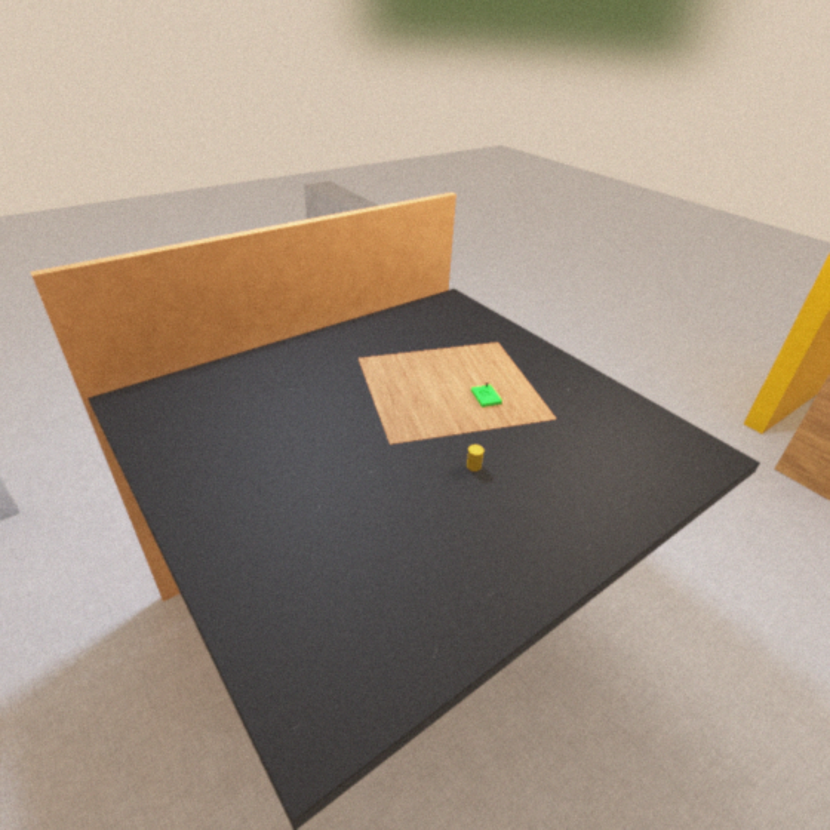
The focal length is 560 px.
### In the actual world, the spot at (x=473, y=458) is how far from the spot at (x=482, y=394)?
About 24 cm

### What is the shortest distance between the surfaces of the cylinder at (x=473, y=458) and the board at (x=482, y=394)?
About 17 cm

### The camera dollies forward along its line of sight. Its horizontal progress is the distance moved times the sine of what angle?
About 52 degrees

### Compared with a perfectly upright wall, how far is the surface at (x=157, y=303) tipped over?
About 0 degrees

